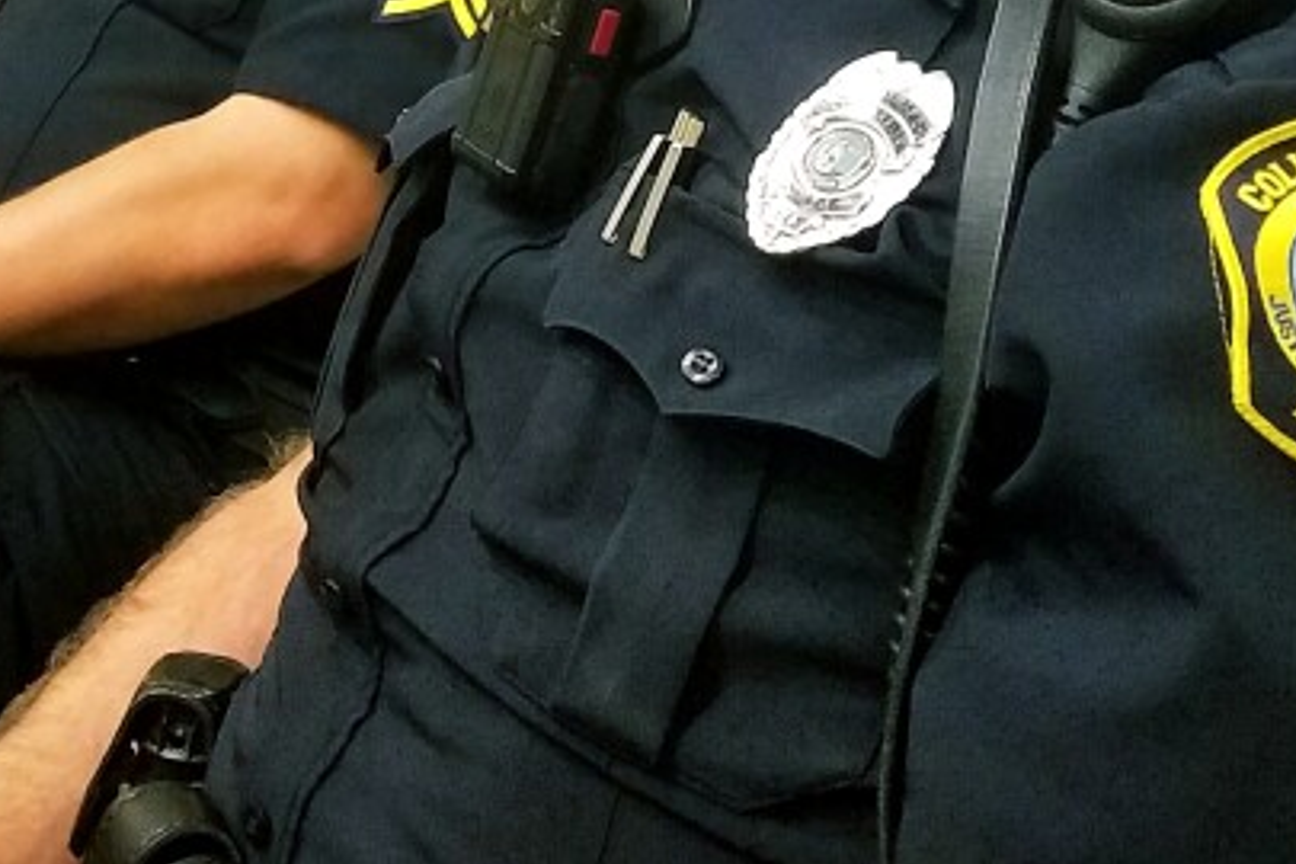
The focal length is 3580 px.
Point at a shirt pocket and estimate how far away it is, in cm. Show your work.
Pixel: (712, 507)
Opposite edges: (699, 788), (731, 219)
Apparent span = sqrt((731 - 699)^2 + (788 - 219)^2) = 570 px
Physical span ≈ 18.4 cm
Depth = focal length * physical span / apparent span = 3580 * 18.4 / 570 = 115.6 cm
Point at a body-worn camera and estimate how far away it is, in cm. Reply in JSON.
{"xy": [548, 72], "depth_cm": 125.4}
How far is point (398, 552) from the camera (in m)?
1.255
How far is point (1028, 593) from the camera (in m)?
1.080
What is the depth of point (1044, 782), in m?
1.053
